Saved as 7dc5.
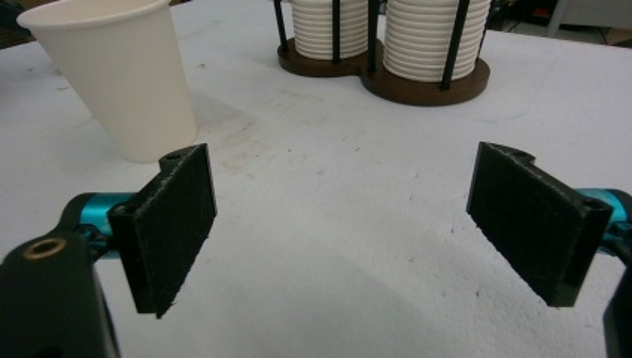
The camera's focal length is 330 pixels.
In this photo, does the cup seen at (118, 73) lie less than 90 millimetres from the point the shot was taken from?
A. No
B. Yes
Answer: A
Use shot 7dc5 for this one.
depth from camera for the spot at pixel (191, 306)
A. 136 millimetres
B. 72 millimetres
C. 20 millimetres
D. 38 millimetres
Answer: A
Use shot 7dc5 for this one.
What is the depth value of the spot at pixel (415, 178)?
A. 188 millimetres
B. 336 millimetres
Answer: A
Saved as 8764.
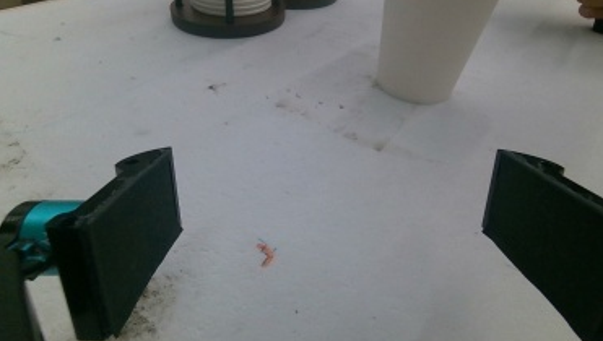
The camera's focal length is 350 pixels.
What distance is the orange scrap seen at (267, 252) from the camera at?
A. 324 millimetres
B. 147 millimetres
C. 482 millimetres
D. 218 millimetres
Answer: B
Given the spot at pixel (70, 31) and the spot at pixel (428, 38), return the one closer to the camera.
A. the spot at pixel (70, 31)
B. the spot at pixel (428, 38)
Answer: B
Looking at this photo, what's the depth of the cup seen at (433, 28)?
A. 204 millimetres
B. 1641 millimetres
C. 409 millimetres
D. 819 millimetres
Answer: A
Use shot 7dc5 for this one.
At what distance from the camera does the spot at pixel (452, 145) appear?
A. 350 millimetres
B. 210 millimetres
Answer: B
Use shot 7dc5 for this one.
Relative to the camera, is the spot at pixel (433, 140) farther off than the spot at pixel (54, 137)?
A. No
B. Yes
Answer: A
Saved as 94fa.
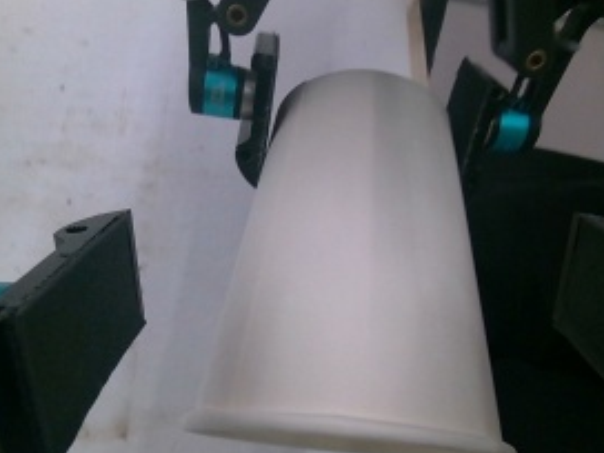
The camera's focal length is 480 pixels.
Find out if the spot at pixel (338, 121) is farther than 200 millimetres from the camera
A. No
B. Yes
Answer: A
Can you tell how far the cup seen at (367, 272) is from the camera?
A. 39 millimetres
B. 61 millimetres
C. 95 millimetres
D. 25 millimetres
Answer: C
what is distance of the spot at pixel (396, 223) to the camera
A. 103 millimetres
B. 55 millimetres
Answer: A
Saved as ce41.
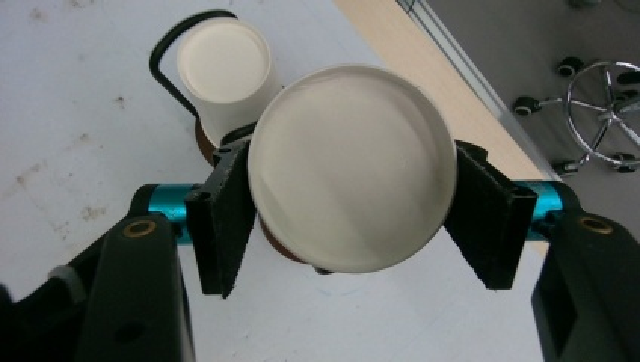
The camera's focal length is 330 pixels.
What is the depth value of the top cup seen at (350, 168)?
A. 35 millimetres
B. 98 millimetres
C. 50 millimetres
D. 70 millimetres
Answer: B
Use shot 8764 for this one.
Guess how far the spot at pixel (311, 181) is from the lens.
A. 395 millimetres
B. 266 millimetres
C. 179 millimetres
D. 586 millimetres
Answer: C
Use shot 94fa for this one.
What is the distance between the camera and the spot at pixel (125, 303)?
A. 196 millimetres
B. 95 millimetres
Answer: B
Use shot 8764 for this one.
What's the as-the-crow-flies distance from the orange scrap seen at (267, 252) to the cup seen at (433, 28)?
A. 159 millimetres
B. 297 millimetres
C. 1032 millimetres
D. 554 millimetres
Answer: A
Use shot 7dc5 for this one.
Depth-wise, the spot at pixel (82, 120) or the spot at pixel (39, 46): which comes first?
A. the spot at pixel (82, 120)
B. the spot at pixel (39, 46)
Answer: A
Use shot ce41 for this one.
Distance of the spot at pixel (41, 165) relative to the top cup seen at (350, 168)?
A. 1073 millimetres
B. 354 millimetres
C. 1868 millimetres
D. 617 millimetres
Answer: B
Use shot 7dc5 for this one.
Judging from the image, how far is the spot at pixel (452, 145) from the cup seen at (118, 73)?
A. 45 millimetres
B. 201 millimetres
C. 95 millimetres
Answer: B
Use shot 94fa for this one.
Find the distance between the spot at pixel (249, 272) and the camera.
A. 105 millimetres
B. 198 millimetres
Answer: A
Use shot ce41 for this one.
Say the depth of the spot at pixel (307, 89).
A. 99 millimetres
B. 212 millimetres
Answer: A
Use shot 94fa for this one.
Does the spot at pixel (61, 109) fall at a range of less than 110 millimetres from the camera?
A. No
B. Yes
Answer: A
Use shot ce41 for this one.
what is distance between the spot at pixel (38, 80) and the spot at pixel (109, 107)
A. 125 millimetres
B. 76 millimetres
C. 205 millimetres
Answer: B
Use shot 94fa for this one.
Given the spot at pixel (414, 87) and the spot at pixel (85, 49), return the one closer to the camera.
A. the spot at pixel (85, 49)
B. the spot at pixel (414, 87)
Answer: B
